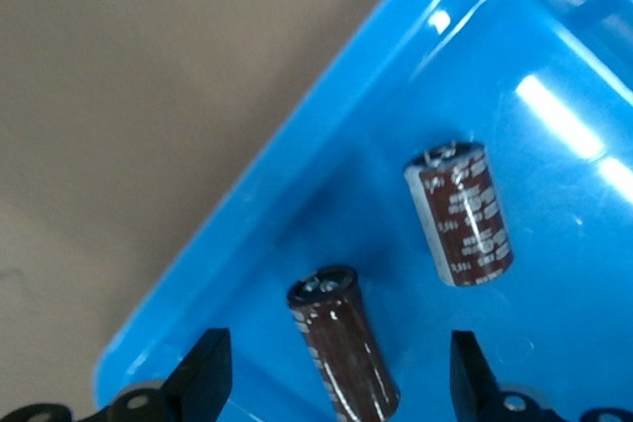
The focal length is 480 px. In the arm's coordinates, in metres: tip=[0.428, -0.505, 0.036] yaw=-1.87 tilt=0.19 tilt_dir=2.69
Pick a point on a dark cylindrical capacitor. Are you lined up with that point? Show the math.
Dark cylindrical capacitor: at (325, 302)
Going straight down, the gripper lands at: (344, 334)
Gap right in the image ≈ -0.007 m
Gap up in the image ≈ 0.015 m
Image right, in the arm's axes = (cos(yaw), sin(yaw)) = (cos(-1.87), sin(-1.87)) = (-0.295, -0.956)
Image up, in the arm's axes = (-sin(yaw), cos(yaw)) = (0.956, -0.295)
Move = gap right × image right + gap up × image up = -0.007 × (-0.295, -0.956) + 0.015 × (0.956, -0.295) = (0.016, 0.002) m
New position = tip + move = (0.428, -0.505) + (0.016, 0.002) = (0.444, -0.503) m
Distance to move = √(0.016² + 0.002²) = 0.016 m
Lined up (within 0.02 m)? 0.016 < 0.02, so yes
